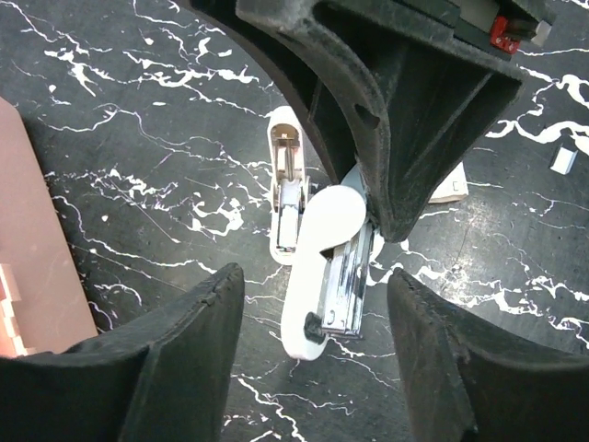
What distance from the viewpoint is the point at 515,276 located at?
11.05 inches

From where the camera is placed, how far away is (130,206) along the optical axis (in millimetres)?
322

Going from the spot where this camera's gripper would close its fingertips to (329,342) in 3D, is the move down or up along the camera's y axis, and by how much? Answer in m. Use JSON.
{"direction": "down", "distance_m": 0.069}

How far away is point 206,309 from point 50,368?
5.9 centimetres

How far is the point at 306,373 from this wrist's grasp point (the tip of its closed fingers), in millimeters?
162

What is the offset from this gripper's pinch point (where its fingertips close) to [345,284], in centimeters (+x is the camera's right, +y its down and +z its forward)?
(1.2, 0.5, -0.3)

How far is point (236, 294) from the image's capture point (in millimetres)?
142

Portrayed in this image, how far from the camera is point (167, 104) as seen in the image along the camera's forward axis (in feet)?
1.100

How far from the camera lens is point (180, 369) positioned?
86 mm

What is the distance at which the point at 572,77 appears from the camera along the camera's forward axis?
30.4 cm

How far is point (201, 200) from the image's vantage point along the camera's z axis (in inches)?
12.47

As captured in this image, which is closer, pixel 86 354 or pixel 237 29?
pixel 86 354

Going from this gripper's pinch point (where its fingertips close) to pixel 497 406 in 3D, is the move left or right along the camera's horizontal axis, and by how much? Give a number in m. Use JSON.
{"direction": "right", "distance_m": 0.023}

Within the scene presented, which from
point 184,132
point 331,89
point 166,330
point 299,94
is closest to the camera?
point 166,330

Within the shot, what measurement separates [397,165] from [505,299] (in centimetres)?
20.2

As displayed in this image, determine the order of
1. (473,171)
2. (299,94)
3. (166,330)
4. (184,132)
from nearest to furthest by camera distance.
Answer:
(166,330)
(299,94)
(473,171)
(184,132)

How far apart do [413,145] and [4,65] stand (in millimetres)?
382

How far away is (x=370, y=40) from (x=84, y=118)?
0.312 metres

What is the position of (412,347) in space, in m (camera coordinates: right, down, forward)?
(0.033, 0.035, 0.109)

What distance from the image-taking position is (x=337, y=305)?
143mm

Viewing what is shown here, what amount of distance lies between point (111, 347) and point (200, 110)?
0.284 metres

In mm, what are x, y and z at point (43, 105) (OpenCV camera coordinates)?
(-210, -97, 347)

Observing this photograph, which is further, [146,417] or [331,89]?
[331,89]

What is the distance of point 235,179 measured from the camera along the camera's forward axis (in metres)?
0.317

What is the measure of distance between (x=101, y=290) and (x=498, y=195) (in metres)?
0.311

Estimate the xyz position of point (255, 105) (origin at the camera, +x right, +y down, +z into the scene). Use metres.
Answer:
(-0.031, -0.094, 0.327)

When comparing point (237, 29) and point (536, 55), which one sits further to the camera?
point (536, 55)
